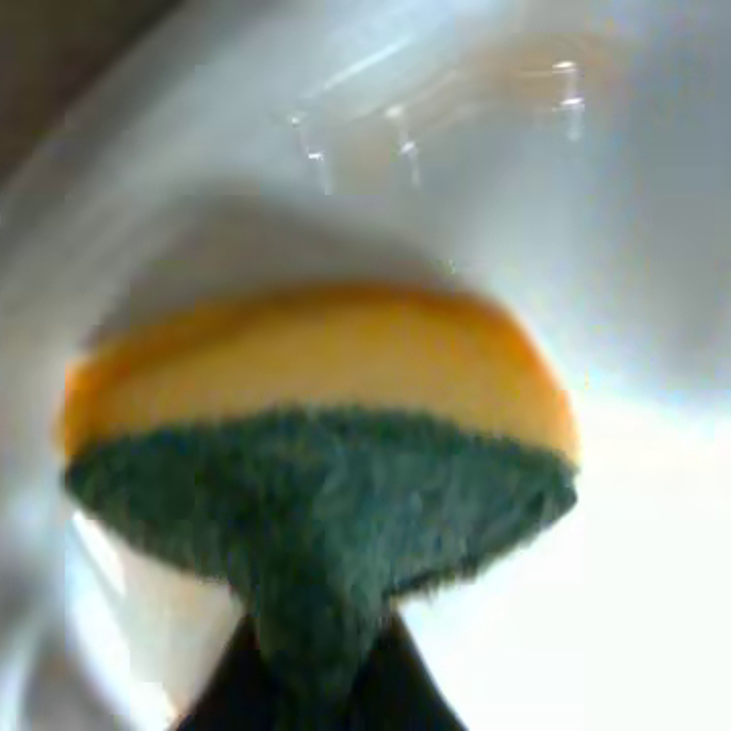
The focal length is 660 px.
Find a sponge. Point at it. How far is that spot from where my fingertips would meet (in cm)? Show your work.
Where the fingertips would meet: at (321, 600), depth: about 9.5 cm
Sponge: at (317, 433), depth: about 7.3 cm
Forward = object depth - fingertip depth = 7.3 - 9.5 = -2.2 cm
Right of the fingertips: about 0.0 cm
Down from the fingertips: about -2.6 cm
Total distance = sqrt(forward^2 + right^2 + down^2) = sqrt((-2.2)^2 + 0.0^2 + (-2.6)^2) = 3.4 cm
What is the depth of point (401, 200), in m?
0.077
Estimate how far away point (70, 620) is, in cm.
9.3
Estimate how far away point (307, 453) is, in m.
0.073
